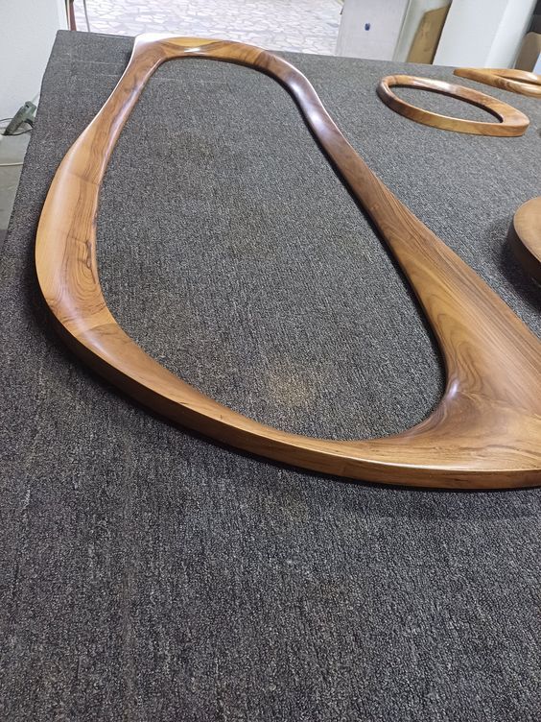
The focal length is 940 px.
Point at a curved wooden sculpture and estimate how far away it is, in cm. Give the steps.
Location: (446, 121)
Edge pixels: (377, 88), (527, 127)
Apparent size = √((527 - 377)² + (127 - 88)²) = 155 px
True size ≈ 41.0 cm
Depth = focal length · true size / apparent size = 940 · 41.0 / 155 = 248.6 cm
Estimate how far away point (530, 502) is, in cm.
153.6
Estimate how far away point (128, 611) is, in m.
1.385
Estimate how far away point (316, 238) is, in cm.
191.2
